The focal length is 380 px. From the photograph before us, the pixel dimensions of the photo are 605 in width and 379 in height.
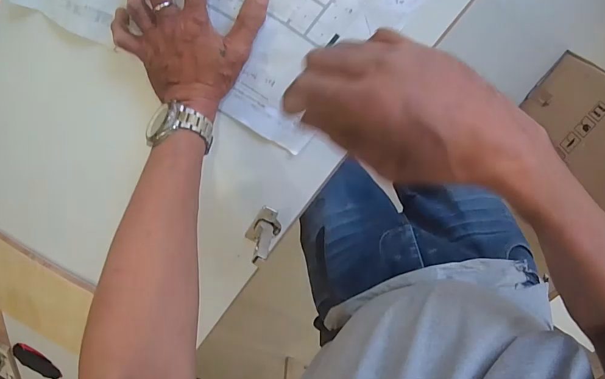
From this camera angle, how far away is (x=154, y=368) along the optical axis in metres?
0.21

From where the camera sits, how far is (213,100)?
1.155 feet

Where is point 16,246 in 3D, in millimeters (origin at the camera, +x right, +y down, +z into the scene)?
(-540, 89, 546)

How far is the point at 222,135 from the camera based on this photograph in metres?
0.42

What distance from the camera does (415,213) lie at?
1.938ft

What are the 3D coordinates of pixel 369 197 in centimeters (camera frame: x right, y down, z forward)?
(11.7, 1.4, 65.7)

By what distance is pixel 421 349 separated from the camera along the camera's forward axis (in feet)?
0.91

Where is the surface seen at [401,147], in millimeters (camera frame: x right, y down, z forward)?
(54, -23, 201)

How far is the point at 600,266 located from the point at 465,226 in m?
0.31

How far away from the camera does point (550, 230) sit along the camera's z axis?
0.21m

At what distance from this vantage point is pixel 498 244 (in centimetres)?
46.9

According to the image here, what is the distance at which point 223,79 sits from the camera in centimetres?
34.9

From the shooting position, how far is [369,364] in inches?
11.00

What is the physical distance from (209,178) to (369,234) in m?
0.26
